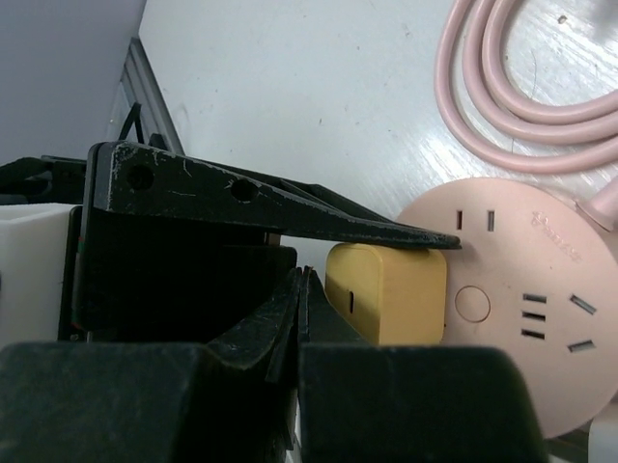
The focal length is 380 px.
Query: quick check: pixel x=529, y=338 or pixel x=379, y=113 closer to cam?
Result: pixel x=529, y=338
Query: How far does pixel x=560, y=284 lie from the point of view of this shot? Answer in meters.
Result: roughly 0.126 metres
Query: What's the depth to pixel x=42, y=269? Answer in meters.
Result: roughly 0.121 metres
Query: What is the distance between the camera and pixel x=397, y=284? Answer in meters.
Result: roughly 0.133 metres
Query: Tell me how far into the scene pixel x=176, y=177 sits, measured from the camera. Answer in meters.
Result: roughly 0.120 metres
